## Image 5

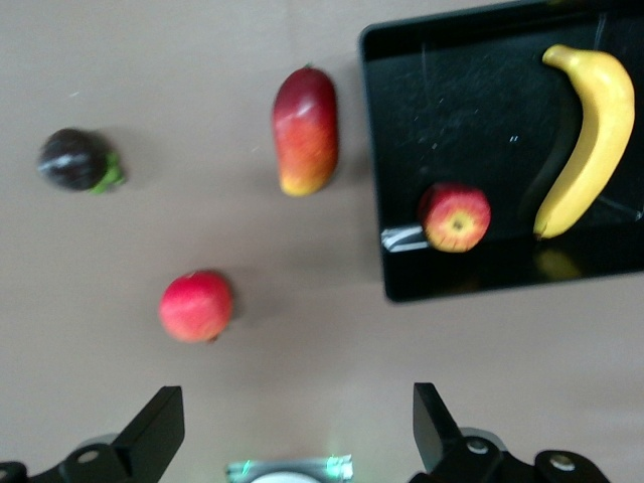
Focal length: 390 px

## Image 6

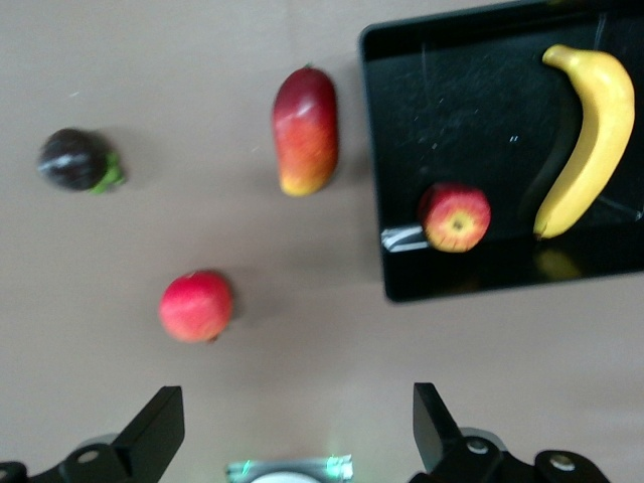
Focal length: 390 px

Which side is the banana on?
right
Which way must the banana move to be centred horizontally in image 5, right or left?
left
